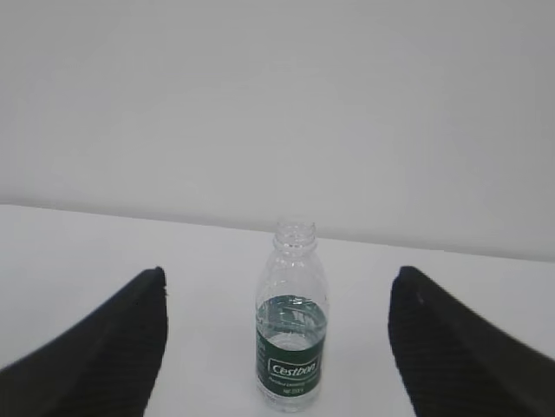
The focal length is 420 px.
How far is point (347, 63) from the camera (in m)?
0.500
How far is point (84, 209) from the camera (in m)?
0.676
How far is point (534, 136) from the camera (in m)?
0.510
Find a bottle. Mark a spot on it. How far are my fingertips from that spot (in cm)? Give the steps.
Where the fingertips would meet: pixel (275, 282), depth ≈ 12.1 cm
Bottle: pixel (291, 347), depth ≈ 32.3 cm
Forward = object depth - fingertip depth = 32.3 - 12.1 = 20.2 cm
Right of the fingertips ≈ 1.0 cm
Down from the fingertips ≈ 9.1 cm
Total distance = √(forward² + right² + down²) = √(20.2² + 1.0² + 9.1²) = 22.2 cm
